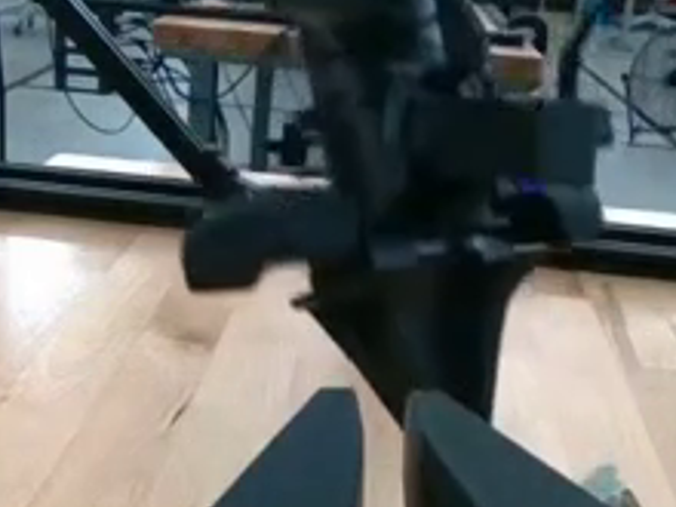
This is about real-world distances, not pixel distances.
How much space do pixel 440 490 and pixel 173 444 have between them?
1.296 ft

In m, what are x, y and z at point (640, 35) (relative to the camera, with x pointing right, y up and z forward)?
(1.418, 1.024, 4.758)

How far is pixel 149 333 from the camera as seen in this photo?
1.918 feet

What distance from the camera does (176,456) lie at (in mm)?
456

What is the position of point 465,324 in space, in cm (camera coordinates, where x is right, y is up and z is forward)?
(4.6, -2.6, 36.7)

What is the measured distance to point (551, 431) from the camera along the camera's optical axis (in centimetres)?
51.4

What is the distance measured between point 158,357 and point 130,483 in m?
0.13

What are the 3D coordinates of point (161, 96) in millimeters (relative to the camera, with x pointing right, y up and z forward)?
(-135, 119, 757)

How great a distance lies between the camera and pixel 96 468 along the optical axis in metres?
0.44

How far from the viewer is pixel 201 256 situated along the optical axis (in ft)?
1.19

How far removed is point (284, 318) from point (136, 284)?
0.11 m

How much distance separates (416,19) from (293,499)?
0.29 meters

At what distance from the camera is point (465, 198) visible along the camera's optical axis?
0.36m

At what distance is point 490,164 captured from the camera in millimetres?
358

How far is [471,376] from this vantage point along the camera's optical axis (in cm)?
37.4

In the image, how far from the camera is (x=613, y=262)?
0.77m
